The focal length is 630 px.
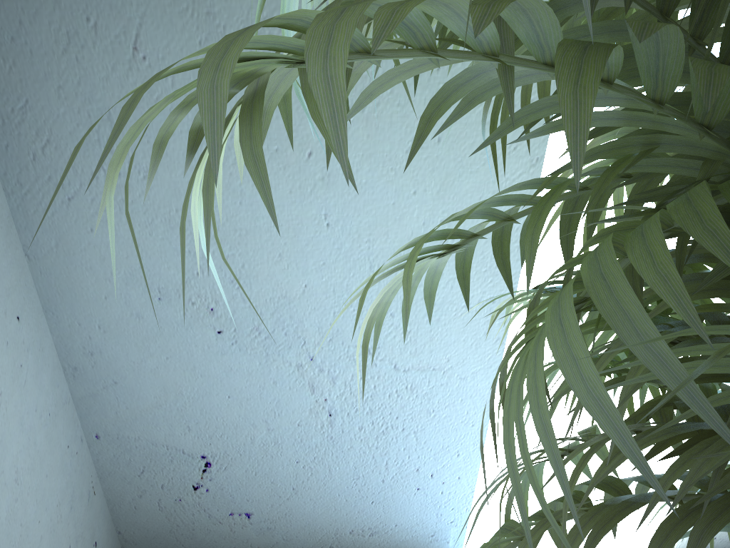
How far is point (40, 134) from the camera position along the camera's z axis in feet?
4.09

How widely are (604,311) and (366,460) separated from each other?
5.61 ft

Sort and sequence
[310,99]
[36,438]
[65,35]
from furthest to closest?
[36,438], [65,35], [310,99]

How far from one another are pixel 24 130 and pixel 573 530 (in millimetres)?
1246

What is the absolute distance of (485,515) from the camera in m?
2.39

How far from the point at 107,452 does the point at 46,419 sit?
31cm

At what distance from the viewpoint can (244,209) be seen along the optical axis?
1353mm

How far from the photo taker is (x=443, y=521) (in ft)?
6.62

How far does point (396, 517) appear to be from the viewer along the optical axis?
2.00 m

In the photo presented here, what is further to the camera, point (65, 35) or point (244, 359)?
point (244, 359)

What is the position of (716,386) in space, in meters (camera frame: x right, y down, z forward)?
(0.26, 0.08, 0.47)

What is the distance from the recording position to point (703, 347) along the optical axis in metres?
0.20

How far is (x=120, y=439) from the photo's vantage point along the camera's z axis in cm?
176

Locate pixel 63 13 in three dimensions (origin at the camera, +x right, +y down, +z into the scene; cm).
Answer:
(-53, -46, 112)

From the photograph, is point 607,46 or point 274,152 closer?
point 607,46

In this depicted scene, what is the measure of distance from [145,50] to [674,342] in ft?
3.51

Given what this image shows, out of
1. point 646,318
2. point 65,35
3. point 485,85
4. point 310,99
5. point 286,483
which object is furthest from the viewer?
point 286,483

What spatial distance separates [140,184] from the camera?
1313mm

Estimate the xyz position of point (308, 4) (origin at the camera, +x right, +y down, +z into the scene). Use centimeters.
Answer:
(-4, -18, 41)

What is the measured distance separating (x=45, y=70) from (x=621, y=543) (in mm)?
2256

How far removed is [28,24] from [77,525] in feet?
4.18

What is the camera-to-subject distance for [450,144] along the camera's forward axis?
1.28m

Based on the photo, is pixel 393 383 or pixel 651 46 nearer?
pixel 651 46
